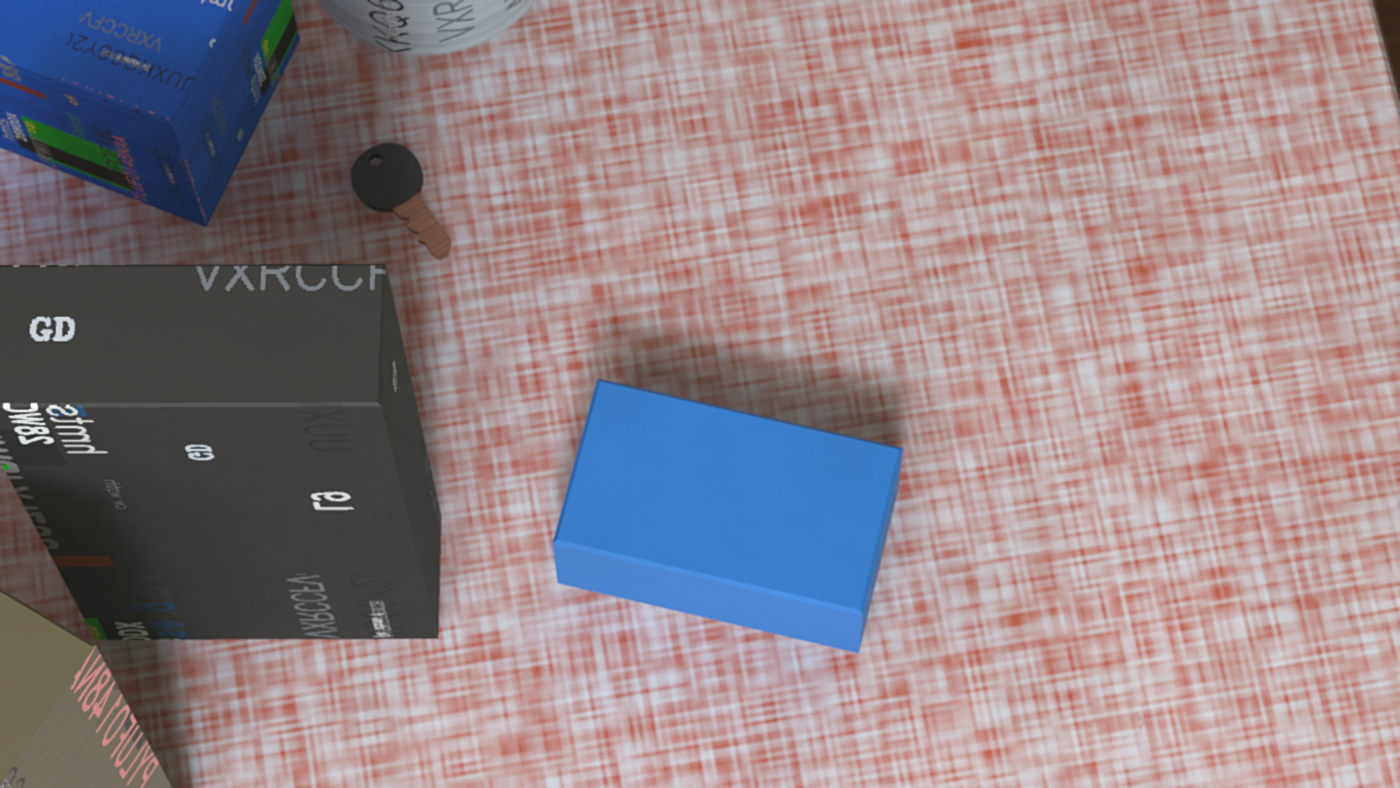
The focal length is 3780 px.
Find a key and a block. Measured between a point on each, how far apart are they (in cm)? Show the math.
Key: pixel (399, 193), depth ~ 109.6 cm
Block: pixel (727, 515), depth ~ 102.5 cm
Offset across the image ~ 13.1 cm
Depth offset = 109.6 - 102.5 = 7.1 cm
Total distance = sqrt(offset across the image**2 + depth offset**2) = sqrt(13.1**2 + 7.1**2) = 14.9 cm
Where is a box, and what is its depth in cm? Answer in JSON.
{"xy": [221, 449], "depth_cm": 90.7}
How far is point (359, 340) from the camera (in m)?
0.89
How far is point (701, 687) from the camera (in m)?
1.05
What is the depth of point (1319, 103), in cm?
110.8
